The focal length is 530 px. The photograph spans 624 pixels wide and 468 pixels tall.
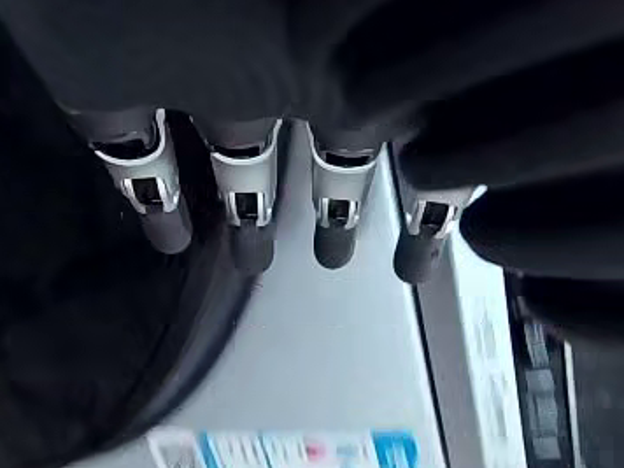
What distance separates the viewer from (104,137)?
11.2cm

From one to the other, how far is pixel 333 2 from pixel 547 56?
0.02m

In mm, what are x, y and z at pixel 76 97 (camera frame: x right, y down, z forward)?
(-33, -19, 83)

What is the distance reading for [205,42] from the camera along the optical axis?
66mm

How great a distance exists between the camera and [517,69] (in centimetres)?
4.8

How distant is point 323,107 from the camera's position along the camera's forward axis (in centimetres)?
6.6

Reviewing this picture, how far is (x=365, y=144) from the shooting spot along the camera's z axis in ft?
0.31

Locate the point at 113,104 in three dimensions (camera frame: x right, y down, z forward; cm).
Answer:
(-2.8, -1.8, 8.3)

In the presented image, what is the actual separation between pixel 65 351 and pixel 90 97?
0.437 feet

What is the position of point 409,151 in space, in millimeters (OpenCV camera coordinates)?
(13, -10, 70)

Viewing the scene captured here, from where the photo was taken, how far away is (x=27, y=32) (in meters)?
0.07

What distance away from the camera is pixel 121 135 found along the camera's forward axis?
11.1 cm

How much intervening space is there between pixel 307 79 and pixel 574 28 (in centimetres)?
2.9

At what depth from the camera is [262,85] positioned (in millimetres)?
70

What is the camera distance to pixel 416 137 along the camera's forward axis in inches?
2.68

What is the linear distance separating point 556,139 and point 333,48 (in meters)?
0.02

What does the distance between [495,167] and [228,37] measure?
1.26 inches
